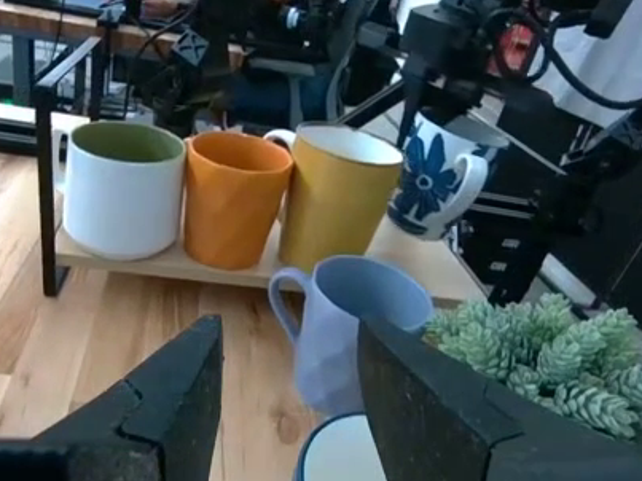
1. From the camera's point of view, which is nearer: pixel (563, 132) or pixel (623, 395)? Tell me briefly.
It looks like pixel (623, 395) is nearer.
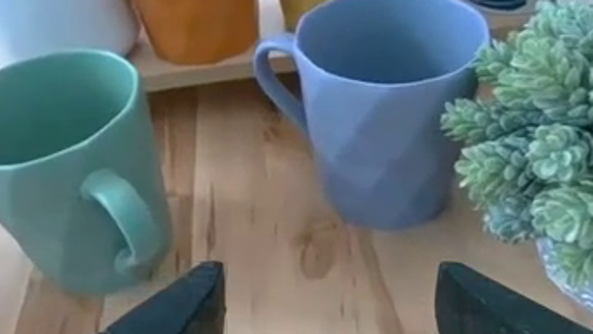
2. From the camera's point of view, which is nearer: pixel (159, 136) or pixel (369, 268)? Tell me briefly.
It looks like pixel (369, 268) is nearer.
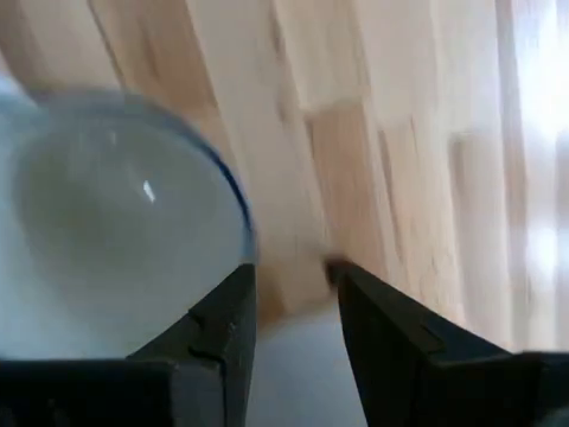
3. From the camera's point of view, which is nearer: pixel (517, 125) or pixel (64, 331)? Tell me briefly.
It looks like pixel (64, 331) is nearer.
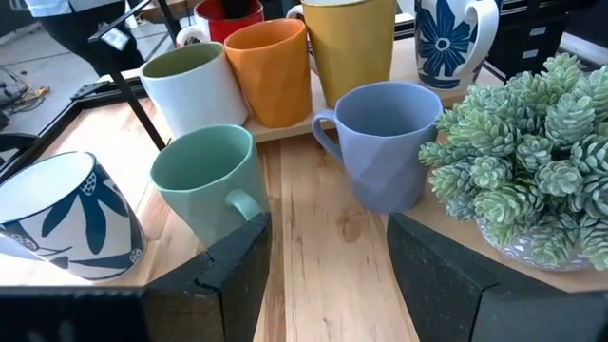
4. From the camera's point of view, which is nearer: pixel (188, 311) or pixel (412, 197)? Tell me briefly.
It looks like pixel (188, 311) is nearer.
